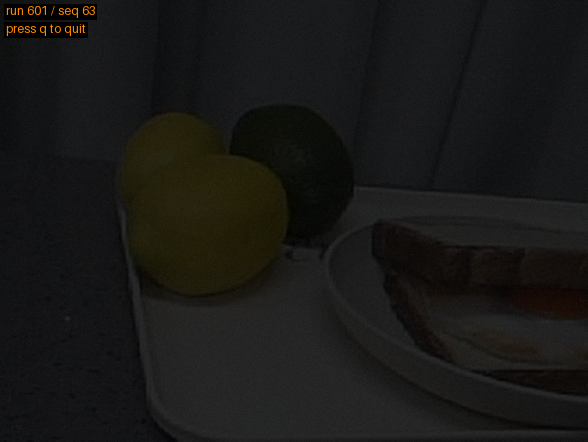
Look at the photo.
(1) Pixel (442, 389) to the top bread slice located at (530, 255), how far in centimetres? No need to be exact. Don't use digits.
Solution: eight centimetres
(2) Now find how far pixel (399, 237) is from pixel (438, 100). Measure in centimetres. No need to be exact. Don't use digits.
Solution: twenty-one centimetres
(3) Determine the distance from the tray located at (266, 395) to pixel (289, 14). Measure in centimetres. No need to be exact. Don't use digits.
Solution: thirty centimetres
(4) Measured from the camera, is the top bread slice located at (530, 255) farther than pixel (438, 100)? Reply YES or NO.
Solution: NO
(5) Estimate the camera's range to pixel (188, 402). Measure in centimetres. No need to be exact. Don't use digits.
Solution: forty-four centimetres
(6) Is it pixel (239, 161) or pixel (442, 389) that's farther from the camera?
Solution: pixel (239, 161)
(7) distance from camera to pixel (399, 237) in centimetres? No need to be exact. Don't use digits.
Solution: fifty-three centimetres
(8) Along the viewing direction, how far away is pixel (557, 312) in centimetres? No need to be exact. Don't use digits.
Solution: fifty centimetres
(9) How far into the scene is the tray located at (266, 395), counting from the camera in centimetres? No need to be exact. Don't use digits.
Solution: forty-five centimetres
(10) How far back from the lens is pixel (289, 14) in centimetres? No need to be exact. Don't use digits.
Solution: sixty-eight centimetres
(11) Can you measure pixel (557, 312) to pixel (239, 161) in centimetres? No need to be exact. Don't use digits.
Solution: seventeen centimetres
